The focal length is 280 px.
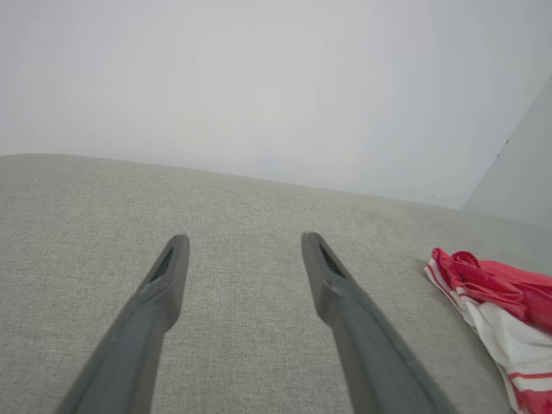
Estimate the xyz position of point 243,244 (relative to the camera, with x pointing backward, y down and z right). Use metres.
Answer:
(-0.297, 0.039, -0.034)

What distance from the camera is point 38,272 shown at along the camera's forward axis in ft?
0.700

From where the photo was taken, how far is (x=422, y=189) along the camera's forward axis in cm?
74.6

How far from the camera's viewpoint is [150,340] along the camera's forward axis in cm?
6.8

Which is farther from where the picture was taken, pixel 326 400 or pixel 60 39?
pixel 60 39

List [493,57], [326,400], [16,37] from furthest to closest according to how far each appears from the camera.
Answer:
[493,57], [16,37], [326,400]

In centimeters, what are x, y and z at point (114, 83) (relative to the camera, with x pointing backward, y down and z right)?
(-47.1, -22.3, -28.9)

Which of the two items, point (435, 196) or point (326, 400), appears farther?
point (435, 196)

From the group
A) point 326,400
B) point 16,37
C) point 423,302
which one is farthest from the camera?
point 16,37

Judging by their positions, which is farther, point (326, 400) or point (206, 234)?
point (206, 234)

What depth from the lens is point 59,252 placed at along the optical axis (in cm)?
23.5

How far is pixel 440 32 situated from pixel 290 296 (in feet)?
1.903

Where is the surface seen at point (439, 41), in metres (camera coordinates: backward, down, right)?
(-0.552, -0.318, 0.312)

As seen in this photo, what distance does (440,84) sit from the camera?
23.73 inches

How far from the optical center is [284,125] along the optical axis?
581 millimetres

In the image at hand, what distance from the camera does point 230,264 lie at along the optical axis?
269 mm

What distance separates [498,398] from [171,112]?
57.6 cm

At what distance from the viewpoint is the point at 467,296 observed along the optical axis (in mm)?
281

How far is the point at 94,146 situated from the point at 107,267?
399mm

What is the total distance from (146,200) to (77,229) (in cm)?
8.3

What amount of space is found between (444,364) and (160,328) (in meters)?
0.252

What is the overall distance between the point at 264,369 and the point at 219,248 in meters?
0.121

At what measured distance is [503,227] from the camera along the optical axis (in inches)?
20.79
